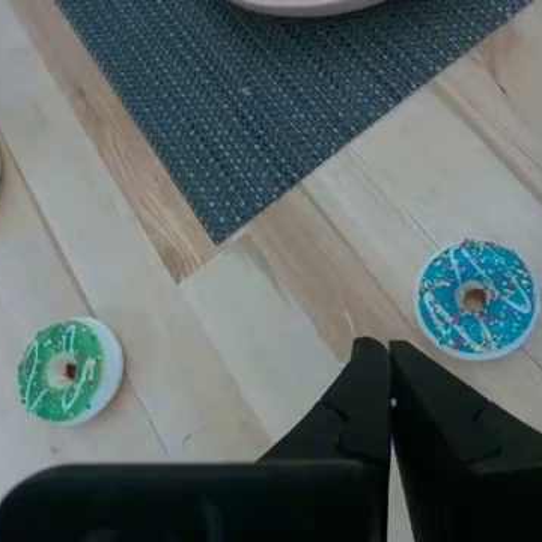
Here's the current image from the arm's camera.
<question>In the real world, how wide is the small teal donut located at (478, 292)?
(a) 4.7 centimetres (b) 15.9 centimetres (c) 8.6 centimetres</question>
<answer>a</answer>
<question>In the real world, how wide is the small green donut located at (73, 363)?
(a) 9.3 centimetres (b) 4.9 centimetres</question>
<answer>b</answer>
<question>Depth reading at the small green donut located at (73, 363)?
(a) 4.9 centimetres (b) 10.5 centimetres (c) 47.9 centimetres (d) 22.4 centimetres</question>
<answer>d</answer>
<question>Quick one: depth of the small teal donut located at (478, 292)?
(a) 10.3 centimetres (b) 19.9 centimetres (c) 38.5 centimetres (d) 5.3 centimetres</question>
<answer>b</answer>
